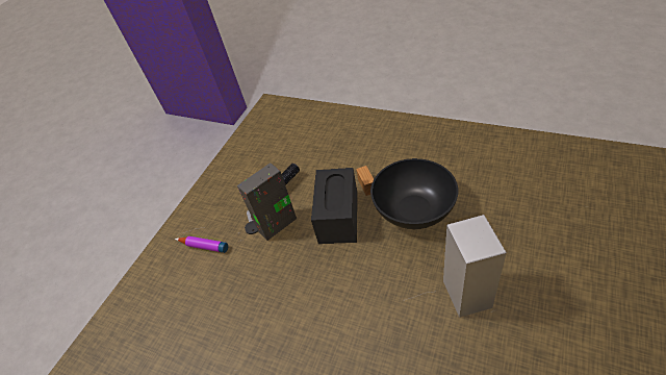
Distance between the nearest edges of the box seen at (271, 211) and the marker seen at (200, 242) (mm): 51
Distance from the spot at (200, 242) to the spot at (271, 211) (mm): 129
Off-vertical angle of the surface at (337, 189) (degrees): 90
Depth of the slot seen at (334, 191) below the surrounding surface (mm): 5
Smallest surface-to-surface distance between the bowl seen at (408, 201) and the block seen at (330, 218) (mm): 26
